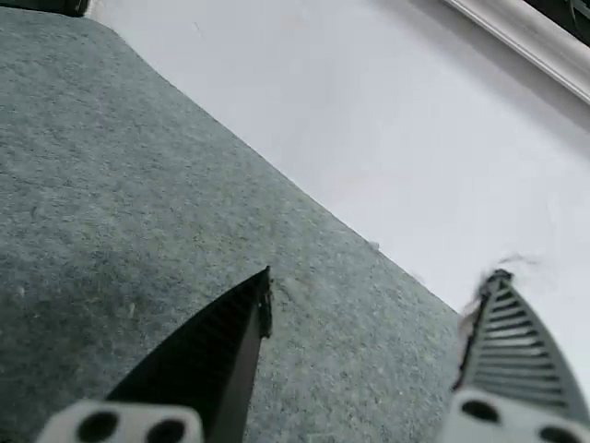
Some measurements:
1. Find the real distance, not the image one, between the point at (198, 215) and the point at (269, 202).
around 10.3 centimetres
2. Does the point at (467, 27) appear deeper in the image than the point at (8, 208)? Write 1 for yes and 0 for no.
1
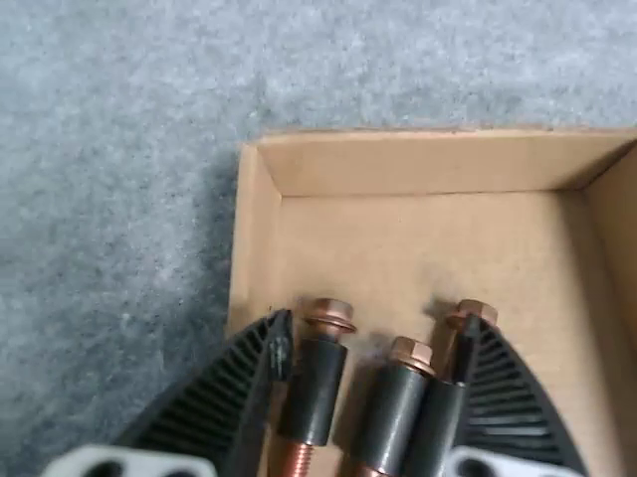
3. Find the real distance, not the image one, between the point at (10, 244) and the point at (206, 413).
around 16.8 centimetres
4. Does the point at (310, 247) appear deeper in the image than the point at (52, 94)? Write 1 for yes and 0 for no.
0
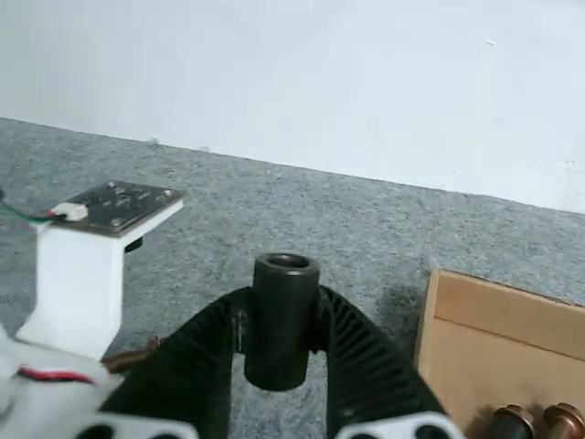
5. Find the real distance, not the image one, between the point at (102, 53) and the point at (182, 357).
around 46.5 centimetres
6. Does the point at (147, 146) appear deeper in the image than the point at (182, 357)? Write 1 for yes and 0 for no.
1
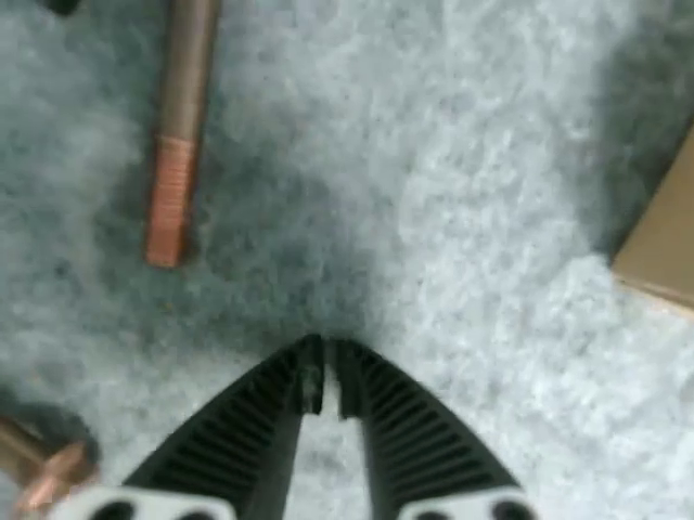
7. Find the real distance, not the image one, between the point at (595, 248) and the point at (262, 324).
around 8.9 centimetres
